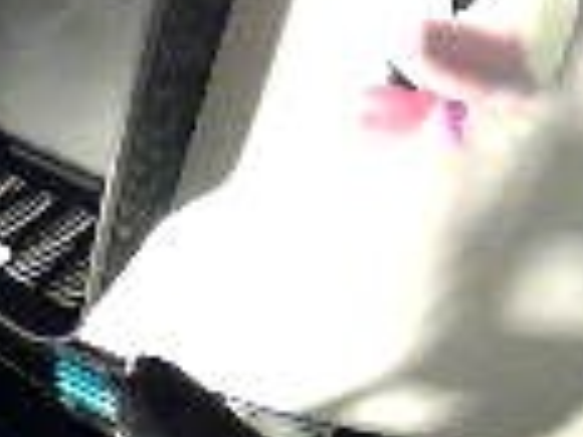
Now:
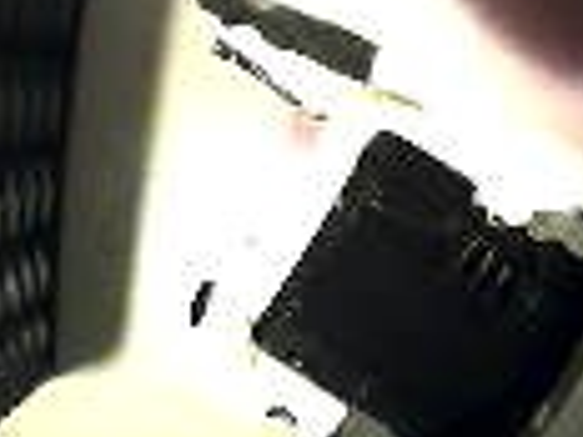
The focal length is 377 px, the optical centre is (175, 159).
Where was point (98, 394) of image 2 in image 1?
[205, 223]
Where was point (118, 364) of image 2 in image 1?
[229, 194]
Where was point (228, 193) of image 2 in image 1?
[319, 80]
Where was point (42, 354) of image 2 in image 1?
[171, 195]
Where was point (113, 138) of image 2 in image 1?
[251, 50]
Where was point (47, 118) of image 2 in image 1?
[219, 33]
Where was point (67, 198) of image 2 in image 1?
[210, 85]
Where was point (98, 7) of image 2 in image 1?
out of view
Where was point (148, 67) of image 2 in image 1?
[280, 14]
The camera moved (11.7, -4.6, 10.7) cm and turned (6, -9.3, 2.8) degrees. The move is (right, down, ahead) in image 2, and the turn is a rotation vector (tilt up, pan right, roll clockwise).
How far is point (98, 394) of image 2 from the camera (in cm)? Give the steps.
Same point in image 1: (205, 223)
Lens distortion: too large to triangulate
Estimated depth ≈ 18.2 cm
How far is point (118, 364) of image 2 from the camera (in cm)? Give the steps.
Same point in image 1: (229, 194)
Lens distortion: too large to triangulate
Estimated depth ≈ 16.8 cm
